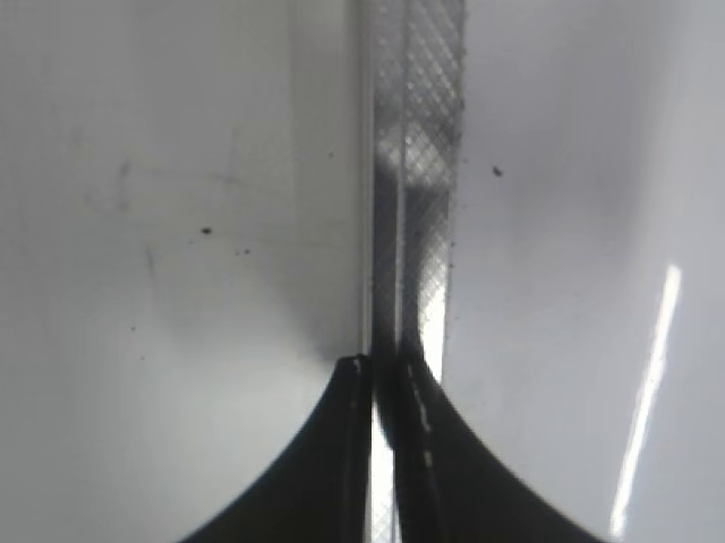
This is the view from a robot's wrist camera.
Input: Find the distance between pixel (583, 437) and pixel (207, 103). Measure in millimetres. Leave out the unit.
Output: 117
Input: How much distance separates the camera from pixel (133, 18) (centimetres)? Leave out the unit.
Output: 9.8
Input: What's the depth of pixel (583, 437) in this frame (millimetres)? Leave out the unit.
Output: 140
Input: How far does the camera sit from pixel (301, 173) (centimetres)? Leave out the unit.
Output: 10.9
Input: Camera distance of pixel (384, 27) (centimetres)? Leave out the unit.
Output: 9.9
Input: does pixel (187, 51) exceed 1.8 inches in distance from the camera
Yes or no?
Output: yes
